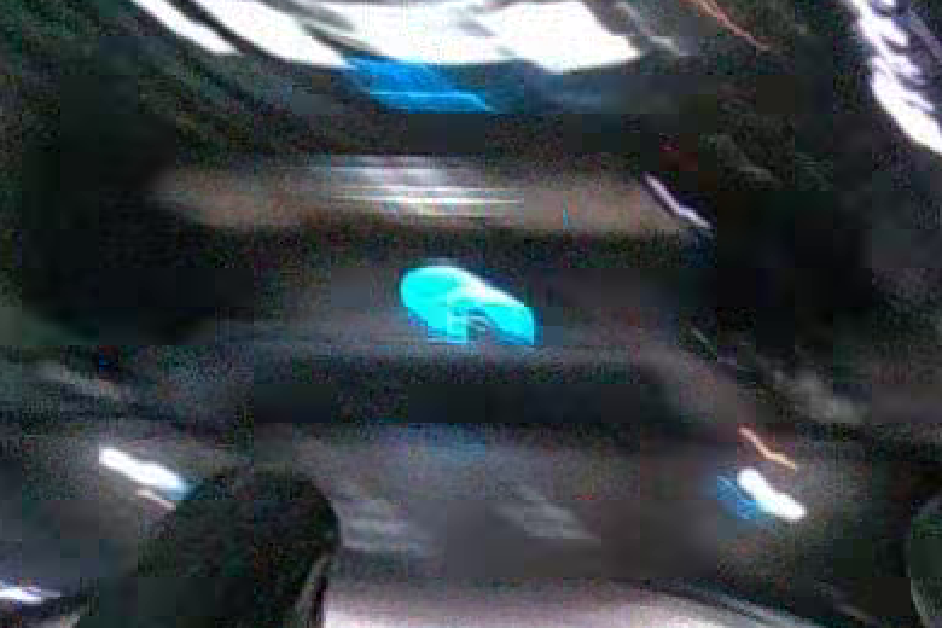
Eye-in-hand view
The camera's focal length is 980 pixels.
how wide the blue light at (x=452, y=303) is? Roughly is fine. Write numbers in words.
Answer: three centimetres
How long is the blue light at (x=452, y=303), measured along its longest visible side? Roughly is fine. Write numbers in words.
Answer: six centimetres
